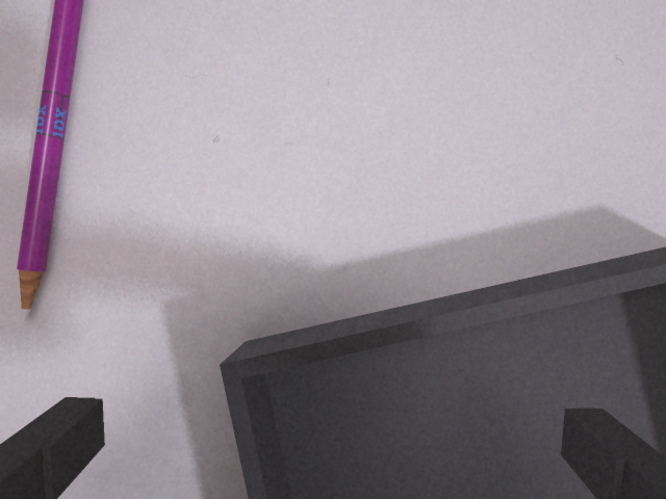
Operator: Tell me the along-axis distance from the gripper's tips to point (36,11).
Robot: 7.6 centimetres along the approach axis.
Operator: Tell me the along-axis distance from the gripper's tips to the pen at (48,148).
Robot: 6.1 centimetres along the approach axis.
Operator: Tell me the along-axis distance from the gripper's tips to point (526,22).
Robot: 7.7 centimetres along the approach axis.
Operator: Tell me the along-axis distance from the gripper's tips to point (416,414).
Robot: 5.2 centimetres along the approach axis.
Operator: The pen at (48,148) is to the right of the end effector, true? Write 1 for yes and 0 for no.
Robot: 0
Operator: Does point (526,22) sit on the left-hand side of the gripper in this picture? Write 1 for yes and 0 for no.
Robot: 0
